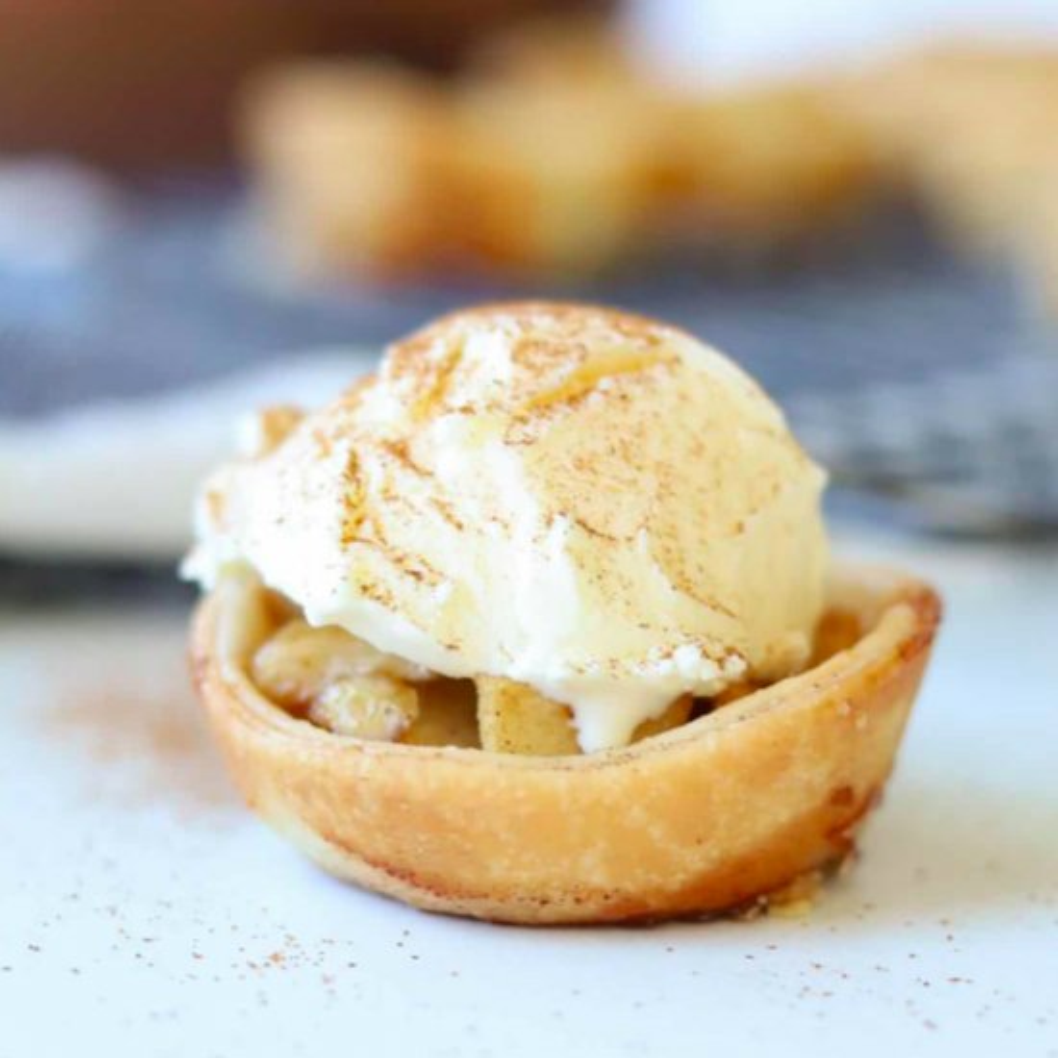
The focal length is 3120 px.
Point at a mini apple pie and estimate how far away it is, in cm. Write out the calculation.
Pixel: (549, 628)
Endpoints: (197, 547), (906, 714)
Size in pixels = sqrt((906 - 197)**2 + (714 - 547)**2) = 728 px
Real size ~ 6.8 cm
Depth = focal length * real size / size in pixels = 3120 * 6.8 / 728 = 29.1 cm
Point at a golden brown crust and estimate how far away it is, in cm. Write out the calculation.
Pixel: (585, 806)
Endpoints: (251, 801), (891, 766)
Size in pixels = sqrt((891 - 251)**2 + (801 - 766)**2) = 641 px
Real size ~ 5.9 cm
Depth = focal length * real size / size in pixels = 3120 * 5.9 / 641 = 28.7 cm
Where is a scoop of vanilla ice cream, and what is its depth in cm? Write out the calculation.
Pixel: (543, 512)
Endpoints: (208, 483), (826, 547)
Size in pixels = sqrt((826 - 208)**2 + (547 - 483)**2) = 621 px
Real size ~ 5.9 cm
Depth = focal length * real size / size in pixels = 3120 * 5.9 / 621 = 29.6 cm
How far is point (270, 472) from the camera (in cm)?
30.9
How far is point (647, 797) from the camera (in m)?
0.281
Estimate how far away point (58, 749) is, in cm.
33.9
